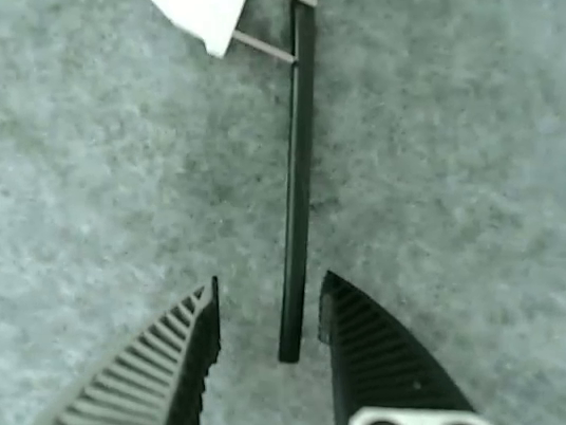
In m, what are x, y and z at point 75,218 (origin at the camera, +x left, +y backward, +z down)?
(0.048, -0.110, 0.001)

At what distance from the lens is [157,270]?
11.7 centimetres

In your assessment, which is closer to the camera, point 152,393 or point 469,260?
point 152,393

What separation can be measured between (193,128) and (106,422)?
58 mm

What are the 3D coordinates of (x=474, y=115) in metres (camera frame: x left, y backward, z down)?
(-0.041, -0.105, -0.021)

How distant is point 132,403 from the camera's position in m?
0.080

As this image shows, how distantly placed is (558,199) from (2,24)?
0.408 ft

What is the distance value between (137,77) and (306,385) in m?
0.090

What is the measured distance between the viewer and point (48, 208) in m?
0.109

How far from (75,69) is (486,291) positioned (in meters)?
0.109

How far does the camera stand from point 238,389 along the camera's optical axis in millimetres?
133

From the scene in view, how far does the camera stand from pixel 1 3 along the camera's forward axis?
3.56 inches

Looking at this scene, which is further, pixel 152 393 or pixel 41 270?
pixel 41 270

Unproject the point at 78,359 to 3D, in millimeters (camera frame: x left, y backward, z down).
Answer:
(54, -127, 39)

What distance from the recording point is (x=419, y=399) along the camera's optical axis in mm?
83

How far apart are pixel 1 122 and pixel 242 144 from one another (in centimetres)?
5.2

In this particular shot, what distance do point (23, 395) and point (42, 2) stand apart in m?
0.103

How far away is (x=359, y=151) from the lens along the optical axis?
0.353ft

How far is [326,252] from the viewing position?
11.8 cm

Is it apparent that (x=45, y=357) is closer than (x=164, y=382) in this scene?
No

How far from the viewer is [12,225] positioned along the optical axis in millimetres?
111
